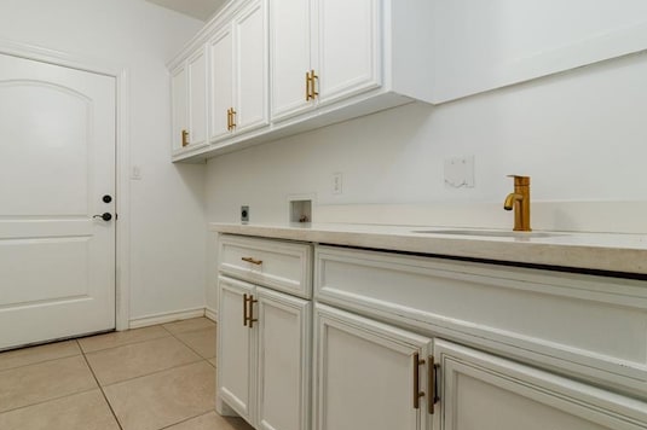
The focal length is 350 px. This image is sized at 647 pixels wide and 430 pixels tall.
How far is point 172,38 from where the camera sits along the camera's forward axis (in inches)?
116

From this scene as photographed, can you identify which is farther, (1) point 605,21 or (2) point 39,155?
(2) point 39,155

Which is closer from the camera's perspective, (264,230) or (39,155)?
(264,230)

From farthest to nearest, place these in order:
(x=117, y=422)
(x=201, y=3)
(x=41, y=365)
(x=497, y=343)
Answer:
(x=201, y=3) → (x=41, y=365) → (x=117, y=422) → (x=497, y=343)

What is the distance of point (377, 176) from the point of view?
5.54ft

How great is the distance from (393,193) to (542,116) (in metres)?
0.61

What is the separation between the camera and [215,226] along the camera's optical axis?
149 cm

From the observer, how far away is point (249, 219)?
8.36 feet

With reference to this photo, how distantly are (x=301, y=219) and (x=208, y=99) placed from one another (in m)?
1.05

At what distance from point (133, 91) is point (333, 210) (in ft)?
6.61

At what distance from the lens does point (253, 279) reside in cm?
130

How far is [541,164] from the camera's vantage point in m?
1.22

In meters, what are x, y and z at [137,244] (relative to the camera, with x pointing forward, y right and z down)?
(2.74, -1.50, 0.24)

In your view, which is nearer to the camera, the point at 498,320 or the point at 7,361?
the point at 498,320

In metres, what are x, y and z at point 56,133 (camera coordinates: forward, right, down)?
(2.40, -1.89, -0.58)

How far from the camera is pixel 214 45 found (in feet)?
7.53

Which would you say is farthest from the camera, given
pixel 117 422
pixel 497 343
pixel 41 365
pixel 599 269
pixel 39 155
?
pixel 39 155

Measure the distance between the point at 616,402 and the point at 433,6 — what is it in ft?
4.80

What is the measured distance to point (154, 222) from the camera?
283 cm

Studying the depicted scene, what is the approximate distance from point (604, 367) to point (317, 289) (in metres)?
0.67

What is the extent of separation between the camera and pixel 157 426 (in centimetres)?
142

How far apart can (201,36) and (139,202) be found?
4.37ft

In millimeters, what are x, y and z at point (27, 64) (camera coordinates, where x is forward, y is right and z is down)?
(2310, -2019, -1022)
